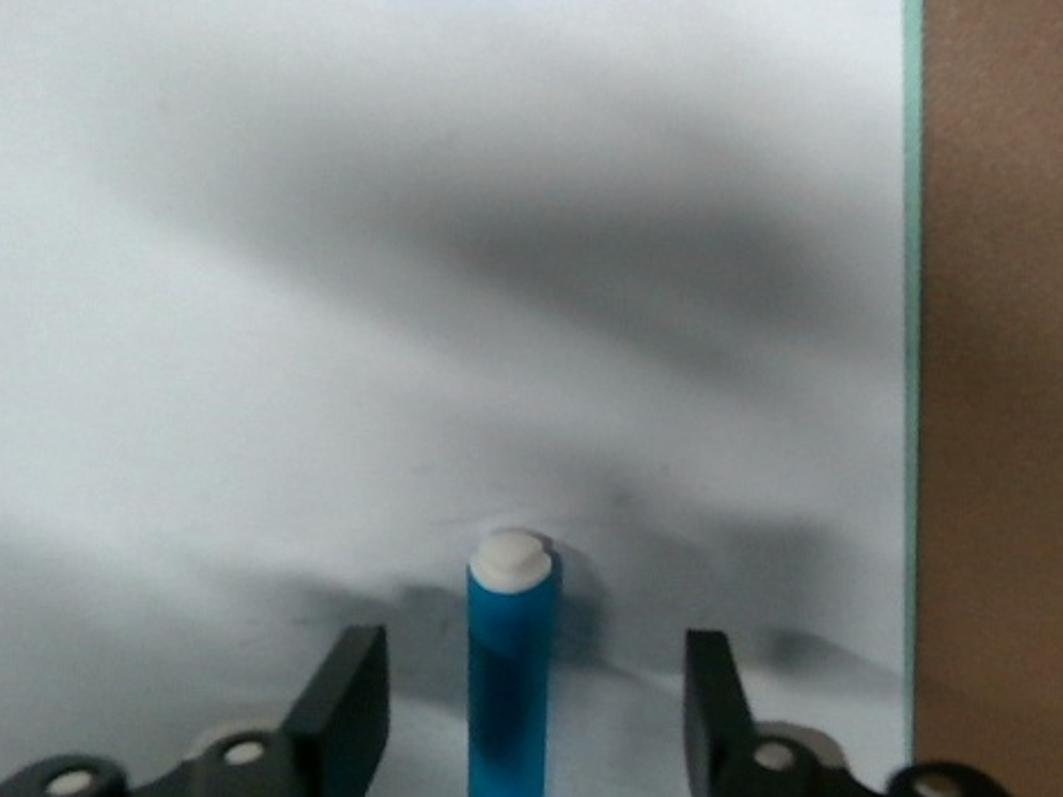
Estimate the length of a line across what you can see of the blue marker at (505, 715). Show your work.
Real size ≈ 1.5 cm
Edge pixels: (467, 715), (547, 715)
Size in the image = 547 − 467 = 80 px
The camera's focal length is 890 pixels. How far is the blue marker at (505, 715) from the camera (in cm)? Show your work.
Depth = focal length × real size / size in the image = 890 × 1.5 / 80 = 16.7 cm
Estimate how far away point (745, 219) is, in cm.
15.3
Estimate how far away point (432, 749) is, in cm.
18.5
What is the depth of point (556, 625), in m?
0.175
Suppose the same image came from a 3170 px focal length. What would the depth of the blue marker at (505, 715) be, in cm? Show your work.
Depth = focal length × real size / size in the image = 3170 × 1.5 / 80 = 59.4 cm
